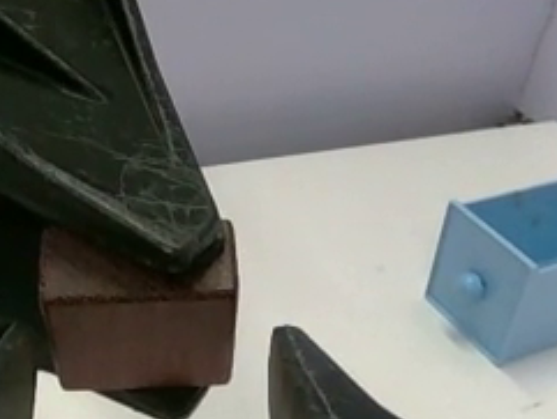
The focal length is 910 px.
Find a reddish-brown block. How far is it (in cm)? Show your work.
Location: (128, 325)
Endpoints: (45, 311), (237, 304)
Size in the image = sqrt((237 - 45)^2 + (311 - 304)^2) = 192 px
Physical size: about 2.9 cm
Depth = focal length * physical size / size in the image = 910 * 2.9 / 192 = 13.7 cm
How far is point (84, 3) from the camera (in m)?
0.168
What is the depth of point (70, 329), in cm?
14.2
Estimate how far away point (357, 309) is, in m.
0.581
